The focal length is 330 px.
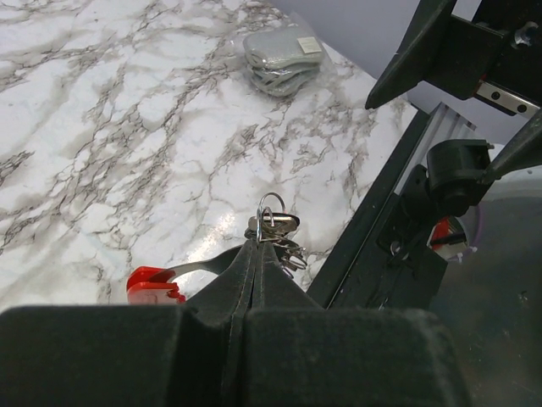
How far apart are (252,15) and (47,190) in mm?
511

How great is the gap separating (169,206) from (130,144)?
10.8cm

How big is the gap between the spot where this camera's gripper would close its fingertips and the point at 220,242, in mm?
284

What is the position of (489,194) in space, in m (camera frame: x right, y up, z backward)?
(0.287, 0.017, -0.435)

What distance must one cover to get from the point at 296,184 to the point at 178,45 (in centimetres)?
32.1

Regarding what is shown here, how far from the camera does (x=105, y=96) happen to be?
476 mm

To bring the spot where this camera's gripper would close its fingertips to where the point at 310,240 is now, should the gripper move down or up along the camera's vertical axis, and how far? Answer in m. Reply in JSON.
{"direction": "down", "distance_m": 0.027}

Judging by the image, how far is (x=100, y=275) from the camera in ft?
1.20

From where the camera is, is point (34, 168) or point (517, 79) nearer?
point (517, 79)

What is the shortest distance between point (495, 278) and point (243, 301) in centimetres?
58.2

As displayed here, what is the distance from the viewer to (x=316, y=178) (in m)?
0.52

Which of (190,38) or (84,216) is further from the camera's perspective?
(190,38)

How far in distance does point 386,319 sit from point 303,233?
435mm

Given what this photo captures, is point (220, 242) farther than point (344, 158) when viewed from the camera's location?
No

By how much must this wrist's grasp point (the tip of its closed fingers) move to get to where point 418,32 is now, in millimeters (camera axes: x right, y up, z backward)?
(104, 136, -72)

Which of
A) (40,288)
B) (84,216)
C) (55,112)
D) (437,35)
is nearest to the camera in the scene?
(437,35)

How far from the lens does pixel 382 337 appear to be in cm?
3.2

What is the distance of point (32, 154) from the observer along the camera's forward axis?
40.6 cm

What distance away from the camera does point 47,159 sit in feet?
1.34

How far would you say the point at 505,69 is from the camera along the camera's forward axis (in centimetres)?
23.8

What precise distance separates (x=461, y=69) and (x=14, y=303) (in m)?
0.46

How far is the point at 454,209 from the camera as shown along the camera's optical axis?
1.441 feet

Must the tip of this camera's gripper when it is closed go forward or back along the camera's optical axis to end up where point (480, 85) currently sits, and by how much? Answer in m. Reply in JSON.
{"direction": "forward", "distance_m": 0.099}

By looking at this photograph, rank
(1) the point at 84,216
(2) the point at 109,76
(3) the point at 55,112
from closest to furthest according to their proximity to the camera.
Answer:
(1) the point at 84,216, (3) the point at 55,112, (2) the point at 109,76

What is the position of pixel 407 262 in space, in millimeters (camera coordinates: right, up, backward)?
(199, -81, -490)

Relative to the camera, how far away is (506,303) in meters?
0.51

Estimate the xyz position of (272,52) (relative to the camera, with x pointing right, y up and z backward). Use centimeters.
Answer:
(-0.2, 25.4, -54.1)
